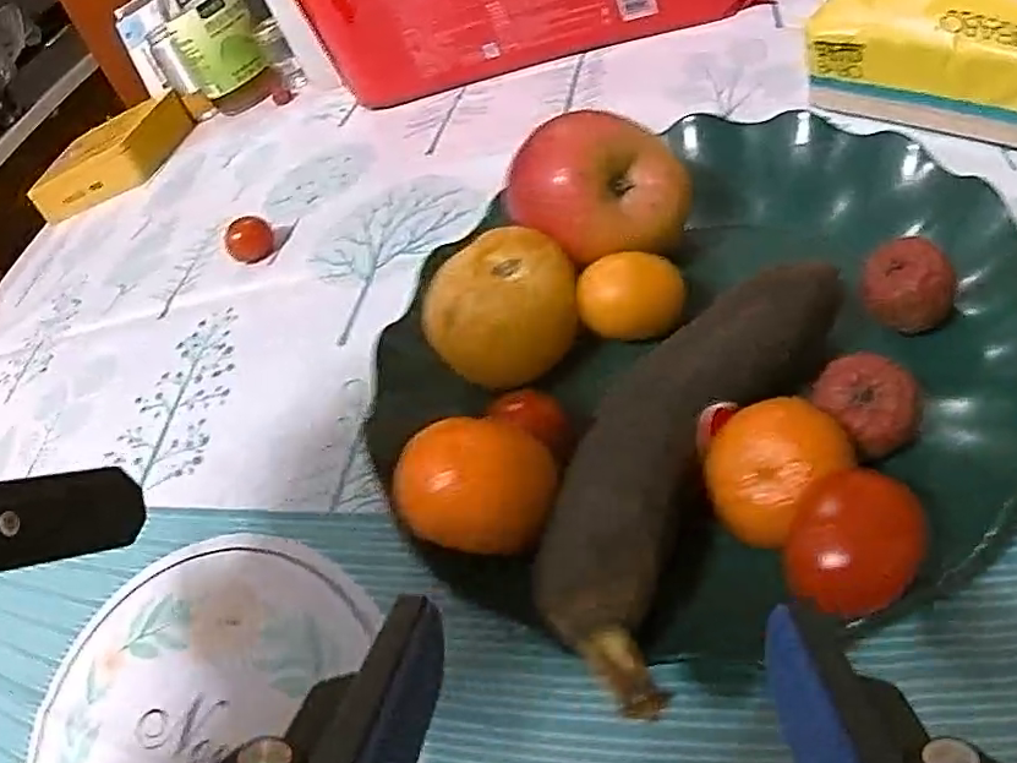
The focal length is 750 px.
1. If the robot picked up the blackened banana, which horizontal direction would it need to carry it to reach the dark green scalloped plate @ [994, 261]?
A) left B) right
B) right
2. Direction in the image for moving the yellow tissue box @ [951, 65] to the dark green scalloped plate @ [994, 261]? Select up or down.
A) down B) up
A) down
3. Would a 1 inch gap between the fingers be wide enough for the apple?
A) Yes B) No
B) No
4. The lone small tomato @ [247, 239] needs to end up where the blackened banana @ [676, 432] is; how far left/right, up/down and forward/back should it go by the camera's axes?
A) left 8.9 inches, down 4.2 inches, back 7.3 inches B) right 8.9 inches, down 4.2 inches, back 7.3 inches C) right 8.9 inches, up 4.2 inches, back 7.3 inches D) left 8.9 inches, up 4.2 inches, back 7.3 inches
B) right 8.9 inches, down 4.2 inches, back 7.3 inches
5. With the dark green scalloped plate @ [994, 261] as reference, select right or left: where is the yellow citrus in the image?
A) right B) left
B) left
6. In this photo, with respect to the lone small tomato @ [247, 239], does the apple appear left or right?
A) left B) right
B) right
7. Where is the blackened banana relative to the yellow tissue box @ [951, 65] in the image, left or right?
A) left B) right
A) left
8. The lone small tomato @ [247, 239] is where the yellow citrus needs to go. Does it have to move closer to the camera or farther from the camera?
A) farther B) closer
A) farther
